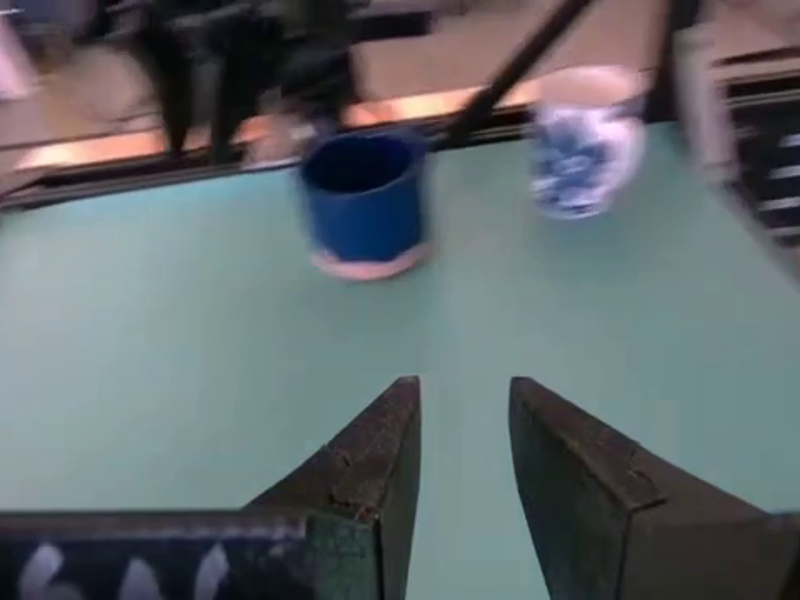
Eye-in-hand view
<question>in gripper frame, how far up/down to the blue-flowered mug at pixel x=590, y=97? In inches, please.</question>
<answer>Up by 2.6 inches.</answer>
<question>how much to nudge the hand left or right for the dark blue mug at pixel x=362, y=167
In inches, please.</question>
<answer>Left by 2.3 inches.</answer>
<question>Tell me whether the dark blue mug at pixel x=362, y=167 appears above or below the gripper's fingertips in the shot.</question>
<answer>Above.</answer>
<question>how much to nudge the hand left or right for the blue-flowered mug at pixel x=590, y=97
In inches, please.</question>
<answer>Right by 5.0 inches.</answer>
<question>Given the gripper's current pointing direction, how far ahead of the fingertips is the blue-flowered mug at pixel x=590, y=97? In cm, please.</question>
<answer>36.0 centimetres.</answer>
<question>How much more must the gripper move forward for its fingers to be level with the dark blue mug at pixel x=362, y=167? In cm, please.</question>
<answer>38.1 centimetres.</answer>
